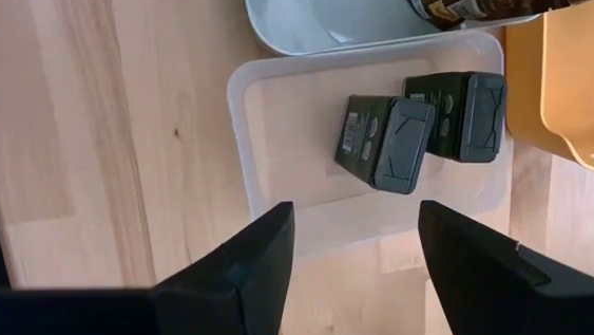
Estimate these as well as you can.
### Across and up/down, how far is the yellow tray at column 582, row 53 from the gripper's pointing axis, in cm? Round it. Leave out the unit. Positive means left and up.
(-24, 4)

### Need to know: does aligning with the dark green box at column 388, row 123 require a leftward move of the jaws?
no

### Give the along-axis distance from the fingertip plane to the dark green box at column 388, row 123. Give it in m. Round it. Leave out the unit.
0.10

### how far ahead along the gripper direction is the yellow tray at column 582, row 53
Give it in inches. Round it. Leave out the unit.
10

